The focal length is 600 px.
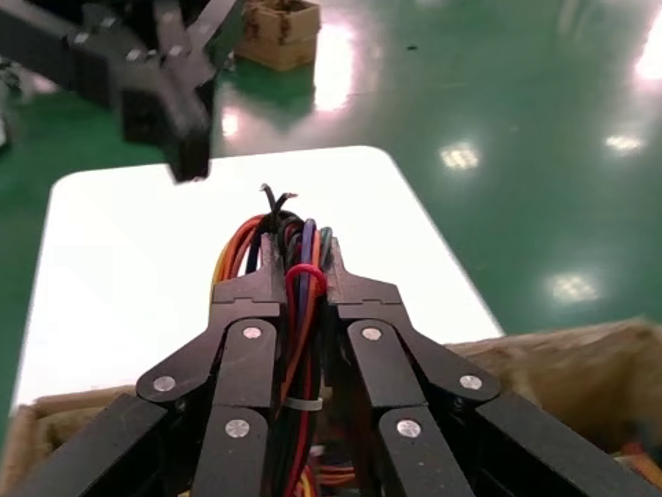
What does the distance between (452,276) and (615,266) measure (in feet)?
4.68

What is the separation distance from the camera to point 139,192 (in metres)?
0.96

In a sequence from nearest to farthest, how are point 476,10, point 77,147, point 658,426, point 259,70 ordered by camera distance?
point 658,426, point 77,147, point 259,70, point 476,10

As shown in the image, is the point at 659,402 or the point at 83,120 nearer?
the point at 659,402

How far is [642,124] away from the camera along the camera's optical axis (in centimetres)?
280.7

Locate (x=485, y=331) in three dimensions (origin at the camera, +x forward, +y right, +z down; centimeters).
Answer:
(77.3, 18.8, 10.3)

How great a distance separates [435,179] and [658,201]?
808mm

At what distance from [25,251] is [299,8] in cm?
181.0

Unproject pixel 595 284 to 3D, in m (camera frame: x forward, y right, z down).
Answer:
(1.994, 0.822, 0.113)

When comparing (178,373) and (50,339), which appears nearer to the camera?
(178,373)

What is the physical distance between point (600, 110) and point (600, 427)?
275.8 centimetres

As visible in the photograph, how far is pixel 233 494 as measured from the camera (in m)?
0.08

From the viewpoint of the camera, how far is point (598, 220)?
2.25m

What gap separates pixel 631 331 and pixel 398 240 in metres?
0.52

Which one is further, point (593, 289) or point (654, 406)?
point (593, 289)

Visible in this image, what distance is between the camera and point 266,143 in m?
2.52

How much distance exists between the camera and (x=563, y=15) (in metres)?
3.81

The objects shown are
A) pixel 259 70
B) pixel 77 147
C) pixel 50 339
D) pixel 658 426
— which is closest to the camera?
pixel 658 426

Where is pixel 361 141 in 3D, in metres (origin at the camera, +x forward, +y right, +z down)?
(2.571, 0.117, -0.454)

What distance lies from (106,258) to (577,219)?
1844 mm

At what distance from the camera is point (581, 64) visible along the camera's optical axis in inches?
129.11

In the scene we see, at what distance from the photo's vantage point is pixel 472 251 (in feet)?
6.79

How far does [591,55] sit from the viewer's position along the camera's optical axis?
11.046 ft
